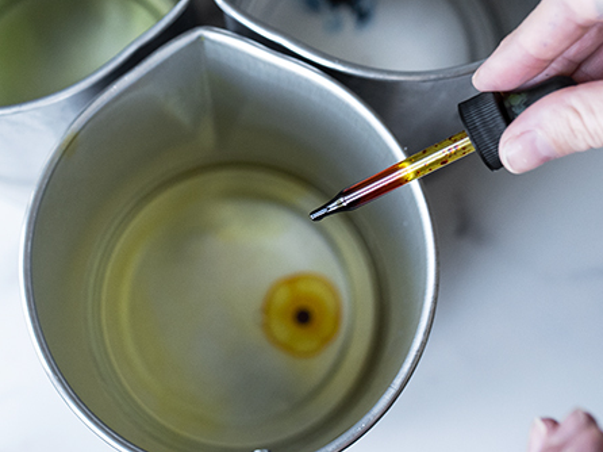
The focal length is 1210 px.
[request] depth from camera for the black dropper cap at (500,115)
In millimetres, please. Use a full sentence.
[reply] The black dropper cap at (500,115) has a depth from the camera of 299 millimetres.
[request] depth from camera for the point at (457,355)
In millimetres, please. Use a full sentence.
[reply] The point at (457,355) has a depth from the camera of 360 millimetres.
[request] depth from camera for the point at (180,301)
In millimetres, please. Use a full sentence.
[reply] The point at (180,301) has a depth from the camera of 371 millimetres.
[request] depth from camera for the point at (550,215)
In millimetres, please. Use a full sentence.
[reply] The point at (550,215) has a depth from the camera of 370 millimetres.
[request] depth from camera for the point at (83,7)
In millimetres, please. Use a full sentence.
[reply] The point at (83,7) has a depth from the camera of 408 millimetres.
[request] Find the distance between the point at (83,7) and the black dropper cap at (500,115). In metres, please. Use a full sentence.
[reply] As the crow flies, the point at (83,7) to the black dropper cap at (500,115) is 0.160 metres.
